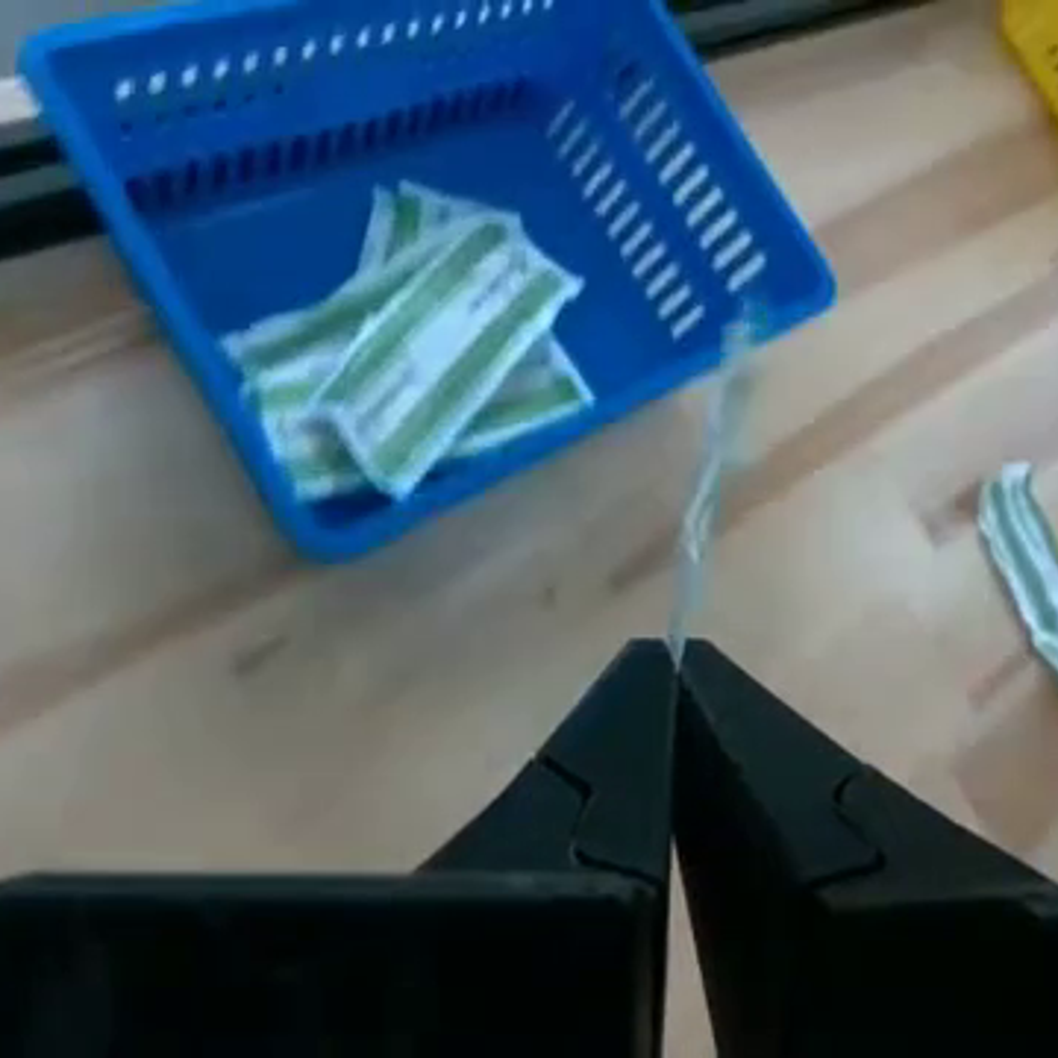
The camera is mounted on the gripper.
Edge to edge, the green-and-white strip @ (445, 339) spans 0.03 metres.
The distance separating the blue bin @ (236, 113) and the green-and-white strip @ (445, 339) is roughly 0.07 metres.
